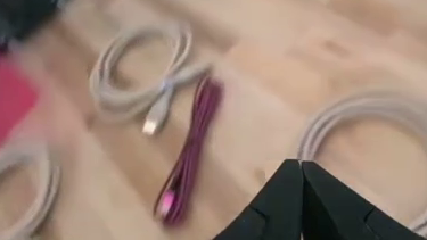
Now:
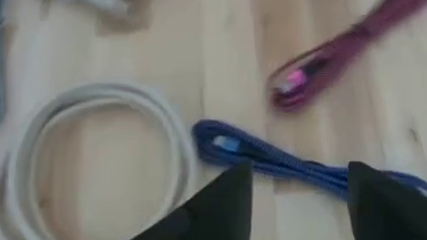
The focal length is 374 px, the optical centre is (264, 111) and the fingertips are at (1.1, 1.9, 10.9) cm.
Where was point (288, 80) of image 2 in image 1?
[165, 202]
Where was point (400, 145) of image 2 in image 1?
[257, 186]
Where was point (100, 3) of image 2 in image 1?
out of view
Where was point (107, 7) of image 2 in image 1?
out of view
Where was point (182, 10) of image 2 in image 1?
[79, 213]
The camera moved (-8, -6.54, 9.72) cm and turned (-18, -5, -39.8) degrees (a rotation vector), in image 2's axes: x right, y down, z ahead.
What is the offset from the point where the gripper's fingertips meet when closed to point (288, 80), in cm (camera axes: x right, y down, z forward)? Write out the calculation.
Match in image 1: (165, 202)
Lens distortion: small
With the camera's turn undone = (165, 202) rotated by (18, 5, 39.8) degrees = (202, 20)
Parallax in x = 202 - 288 = -86 px
Pixels from centre = 202 - 264 = -62 px
Depth = (focal length · move right - pixels from centre · move ahead) / parallax = (374 · (-8) - (-62) · 9.72) / (-86) = (-2992 - (-602.64)) / (-86) = -2389.36 / (-86) = 27.8 cm
Right of the camera = (x - centre x) · depth / focal length = (288 - 264) · 27.8 / 374 = 1.8 cm
Down from the camera = (y - centre y) · depth / focal length = (80 - 111) · 27.8 / 374 = -2.3 cm
From the fingertips = (right, down, depth) - fingertips = (1.8, -2.3, 27.8) - (1.1, 1.9, 10.9) = (0.7, -4.2, 16.9) cm
Is that point where the fingertips would close? no
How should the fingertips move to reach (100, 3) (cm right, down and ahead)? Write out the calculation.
Match in image 1: out of view, so can't triangulate
Estimated depth ≈ 30.6 cm
Right of the camera = (x - centre x) · depth / focal length = (100 - 264) · 30.6 / 374 = -13.4 cm
Down from the camera = (y - centre y) · depth / focal length = (3 - 111) · 30.6 / 374 = -8.8 cm
From the fingertips = (right, down, depth) - fingertips = (-13.4, -8.8, 30.6) - (1.1, 1.9, 10.9) = (-14.5, -10.7, 19.7) cm
Is that point where the fingertips would close? no
